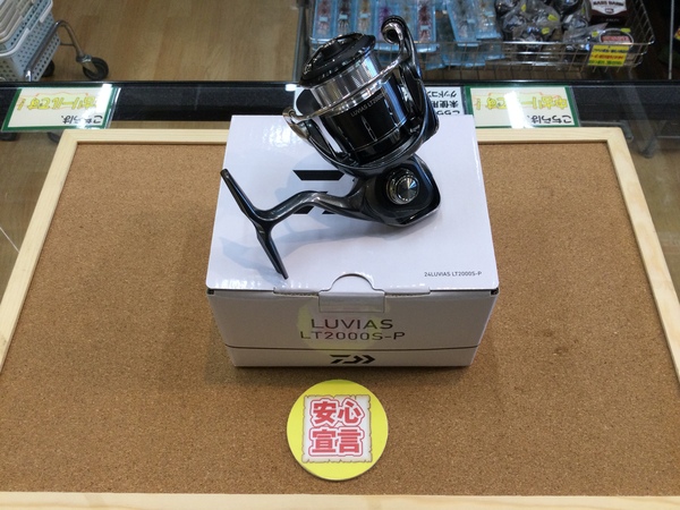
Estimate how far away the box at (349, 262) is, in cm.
37.4
